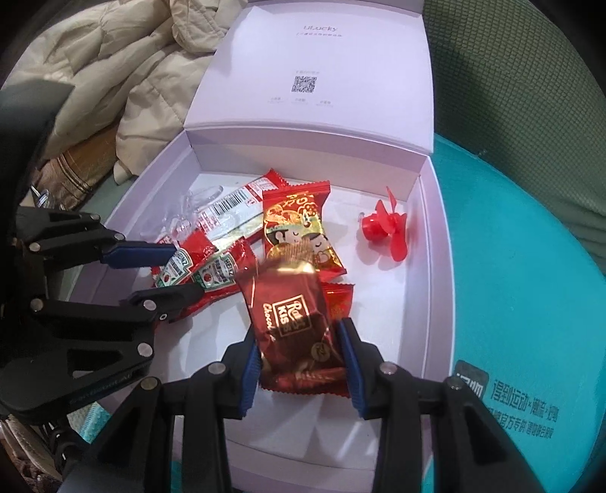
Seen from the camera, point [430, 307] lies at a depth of 114 mm.
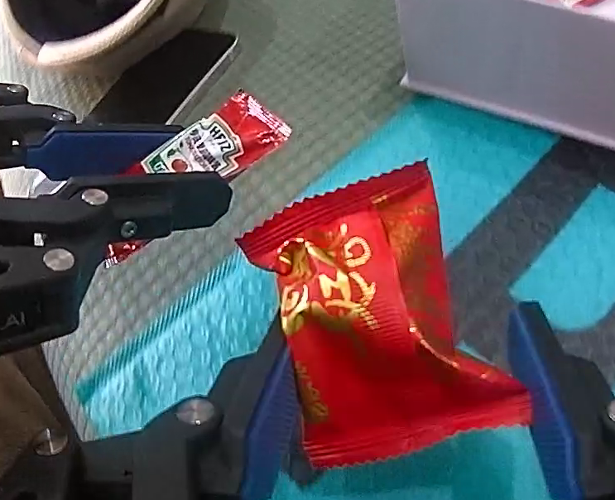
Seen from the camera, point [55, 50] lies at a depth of 243 mm.
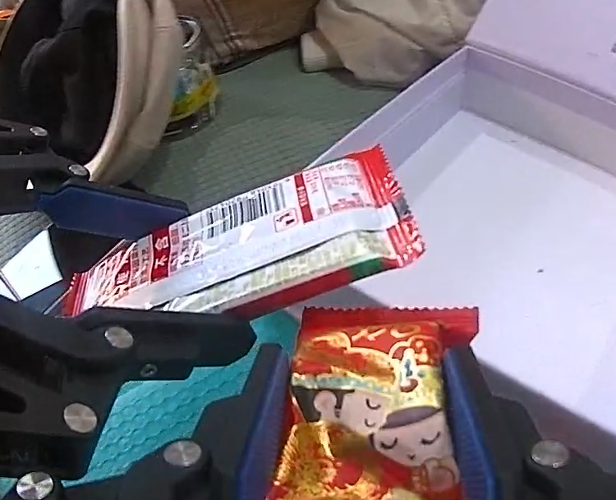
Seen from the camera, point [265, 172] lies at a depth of 361 mm.
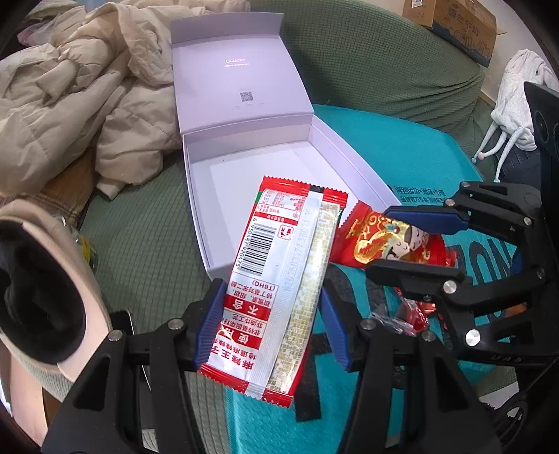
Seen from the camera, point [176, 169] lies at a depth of 324 mm.
